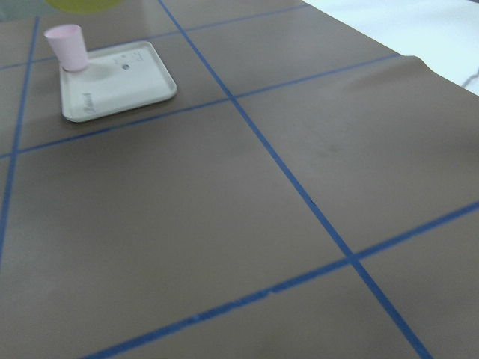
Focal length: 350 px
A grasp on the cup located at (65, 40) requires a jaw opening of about 69 mm.
